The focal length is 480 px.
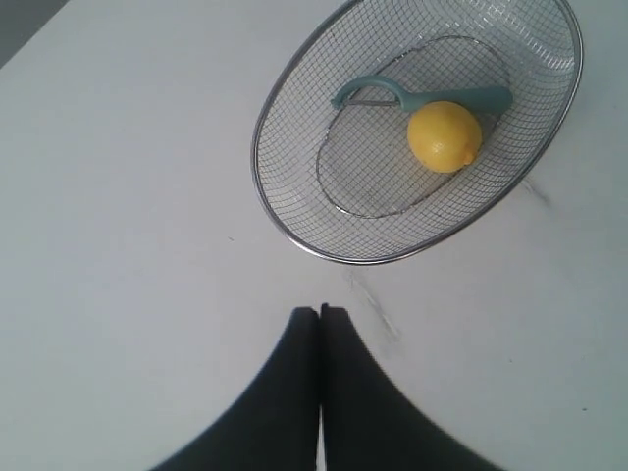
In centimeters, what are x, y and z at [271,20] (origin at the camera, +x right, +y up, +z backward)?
(-4.4, 20.9, -52.5)

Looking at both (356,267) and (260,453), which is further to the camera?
(356,267)

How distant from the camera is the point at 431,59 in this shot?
0.471 metres

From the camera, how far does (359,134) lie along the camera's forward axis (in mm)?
478

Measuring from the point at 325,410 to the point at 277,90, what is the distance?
0.382 meters

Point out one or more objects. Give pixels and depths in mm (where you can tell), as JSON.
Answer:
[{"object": "lemon", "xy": [444, 135], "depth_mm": 399}, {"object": "basket", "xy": [270, 201]}, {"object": "peeler", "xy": [432, 96], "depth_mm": 444}]

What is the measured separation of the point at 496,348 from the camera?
415 millimetres

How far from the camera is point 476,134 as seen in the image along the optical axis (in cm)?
40.1

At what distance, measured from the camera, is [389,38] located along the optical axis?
0.480m

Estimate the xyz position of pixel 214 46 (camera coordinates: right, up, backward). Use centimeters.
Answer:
(-10.7, 18.3, -53.1)

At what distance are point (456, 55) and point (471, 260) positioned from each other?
0.645 feet

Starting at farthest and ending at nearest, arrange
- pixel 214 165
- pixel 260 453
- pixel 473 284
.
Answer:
pixel 214 165, pixel 473 284, pixel 260 453

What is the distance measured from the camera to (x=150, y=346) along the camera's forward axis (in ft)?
1.539

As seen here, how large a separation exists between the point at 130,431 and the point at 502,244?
383 millimetres

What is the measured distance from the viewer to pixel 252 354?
1.478ft

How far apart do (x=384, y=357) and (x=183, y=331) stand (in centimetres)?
19.2

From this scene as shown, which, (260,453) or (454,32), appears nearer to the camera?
(260,453)

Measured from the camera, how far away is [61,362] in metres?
0.481
